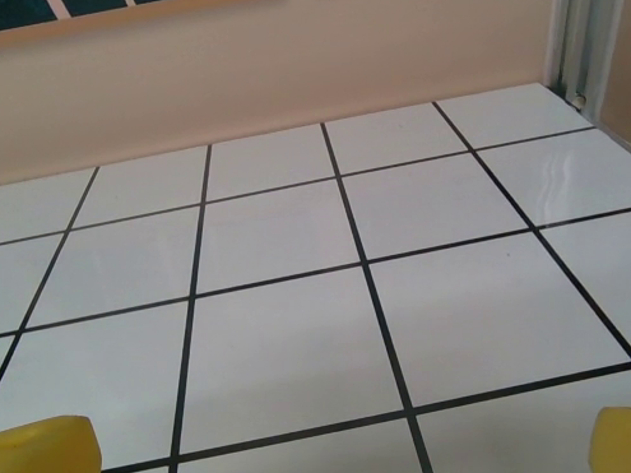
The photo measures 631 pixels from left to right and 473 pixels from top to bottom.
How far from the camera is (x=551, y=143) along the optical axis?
36.3cm

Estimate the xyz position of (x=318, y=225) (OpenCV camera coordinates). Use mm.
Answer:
(2, -7, 327)

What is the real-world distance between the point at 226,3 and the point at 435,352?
34.1cm

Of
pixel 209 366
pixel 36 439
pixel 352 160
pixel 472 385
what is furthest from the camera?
pixel 352 160

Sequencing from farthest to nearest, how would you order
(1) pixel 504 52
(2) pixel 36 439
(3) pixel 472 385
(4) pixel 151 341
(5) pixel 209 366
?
(1) pixel 504 52 > (4) pixel 151 341 > (5) pixel 209 366 > (3) pixel 472 385 > (2) pixel 36 439

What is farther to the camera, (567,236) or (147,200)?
(147,200)

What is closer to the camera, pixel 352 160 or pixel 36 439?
pixel 36 439

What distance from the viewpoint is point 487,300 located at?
251 millimetres

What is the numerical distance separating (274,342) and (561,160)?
237 mm

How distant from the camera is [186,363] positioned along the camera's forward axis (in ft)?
0.819

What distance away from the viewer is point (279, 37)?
44.4 centimetres

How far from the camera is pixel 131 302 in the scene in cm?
29.3

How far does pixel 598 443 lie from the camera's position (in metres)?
0.088

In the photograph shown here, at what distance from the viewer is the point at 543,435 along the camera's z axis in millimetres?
189

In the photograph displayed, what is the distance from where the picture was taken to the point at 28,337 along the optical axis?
0.284 metres

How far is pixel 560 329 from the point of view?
0.229 metres

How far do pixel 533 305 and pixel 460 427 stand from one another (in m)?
0.080

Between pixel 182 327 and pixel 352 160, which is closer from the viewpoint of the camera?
pixel 182 327

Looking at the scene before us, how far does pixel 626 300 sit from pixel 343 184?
0.193m

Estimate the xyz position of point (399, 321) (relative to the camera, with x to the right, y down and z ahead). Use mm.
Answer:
(42, 43, 249)

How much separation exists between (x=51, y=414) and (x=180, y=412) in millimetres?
64

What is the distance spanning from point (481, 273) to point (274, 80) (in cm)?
28.2

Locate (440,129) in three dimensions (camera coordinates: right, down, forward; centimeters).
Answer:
(10.1, -8.6, 40.6)
